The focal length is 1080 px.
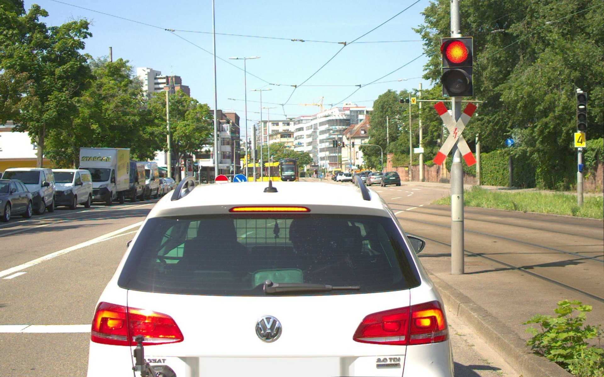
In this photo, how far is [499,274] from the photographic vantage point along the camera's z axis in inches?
544

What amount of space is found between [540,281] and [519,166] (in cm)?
5694

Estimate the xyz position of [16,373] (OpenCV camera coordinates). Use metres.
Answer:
(-2.13, 1.41, 8.11)

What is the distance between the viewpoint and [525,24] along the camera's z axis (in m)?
54.5

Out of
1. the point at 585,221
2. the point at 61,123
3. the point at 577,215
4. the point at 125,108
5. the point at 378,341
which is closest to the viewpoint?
the point at 378,341

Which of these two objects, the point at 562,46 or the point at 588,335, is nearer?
the point at 588,335

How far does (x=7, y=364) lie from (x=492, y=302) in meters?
4.97

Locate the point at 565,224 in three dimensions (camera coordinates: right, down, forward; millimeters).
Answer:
(6339, 951, 25738)

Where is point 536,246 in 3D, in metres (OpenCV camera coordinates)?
(4.08, 1.07, 18.63)

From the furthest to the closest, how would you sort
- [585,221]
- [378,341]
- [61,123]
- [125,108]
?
[125,108] → [61,123] → [585,221] → [378,341]

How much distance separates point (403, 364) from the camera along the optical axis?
4.49m

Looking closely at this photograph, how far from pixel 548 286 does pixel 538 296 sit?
3.26 feet

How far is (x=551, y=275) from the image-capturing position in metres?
13.6

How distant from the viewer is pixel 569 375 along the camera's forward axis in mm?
7210

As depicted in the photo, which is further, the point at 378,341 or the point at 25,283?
the point at 25,283

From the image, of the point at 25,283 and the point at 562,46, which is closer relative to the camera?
the point at 25,283

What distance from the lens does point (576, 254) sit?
1690cm

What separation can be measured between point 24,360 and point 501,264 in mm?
8535

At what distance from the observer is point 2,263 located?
18.1 metres

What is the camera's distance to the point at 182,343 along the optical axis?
4.56 m

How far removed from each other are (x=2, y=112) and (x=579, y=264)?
118ft

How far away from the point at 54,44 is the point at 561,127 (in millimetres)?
25805

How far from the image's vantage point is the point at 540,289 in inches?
478
